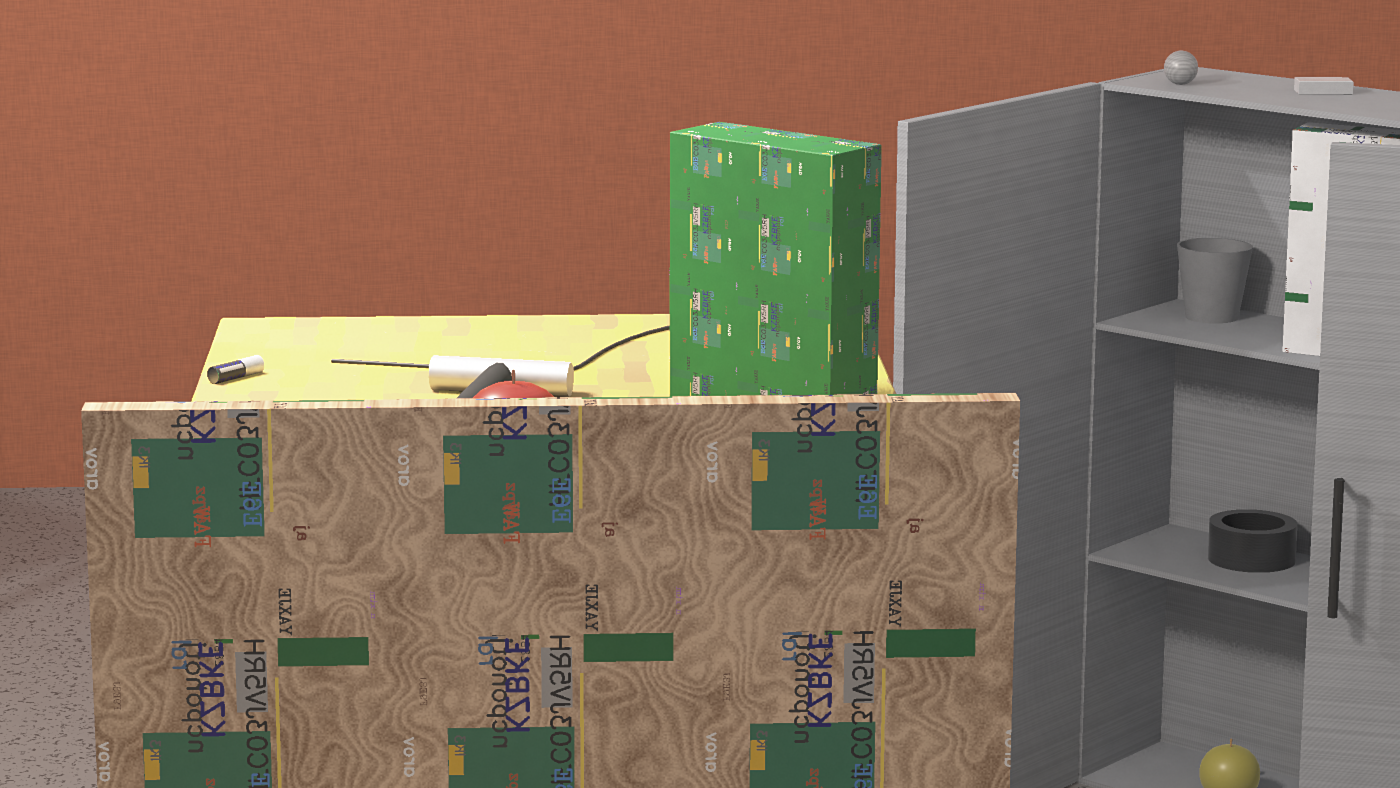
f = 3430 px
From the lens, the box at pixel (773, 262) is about 8.4 feet away.
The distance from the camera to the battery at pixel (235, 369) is 8.9 feet.
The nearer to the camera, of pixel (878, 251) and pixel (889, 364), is pixel (878, 251).
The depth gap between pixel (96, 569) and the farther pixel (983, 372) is 6.1 feet.
